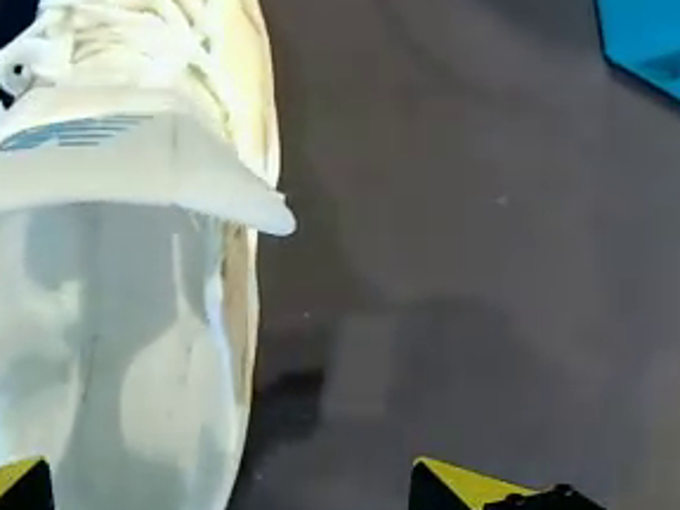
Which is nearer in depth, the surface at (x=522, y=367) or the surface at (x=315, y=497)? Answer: The surface at (x=315, y=497), it seems.
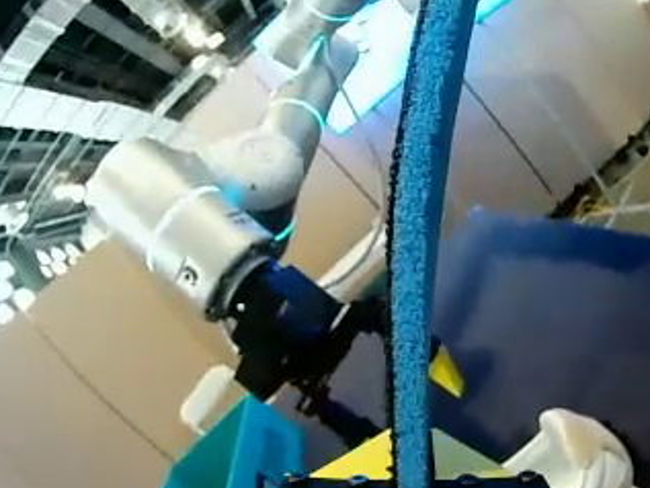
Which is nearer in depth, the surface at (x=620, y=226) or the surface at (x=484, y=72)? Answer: The surface at (x=620, y=226), it seems.
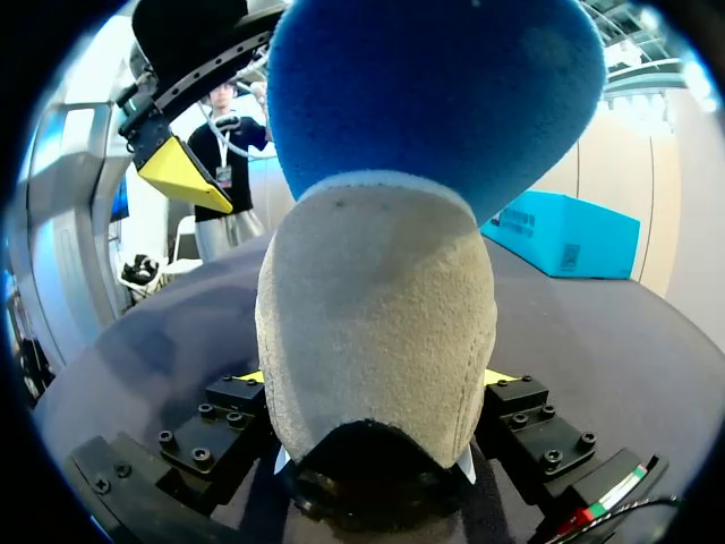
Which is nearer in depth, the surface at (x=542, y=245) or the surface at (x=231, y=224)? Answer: The surface at (x=542, y=245), it seems.
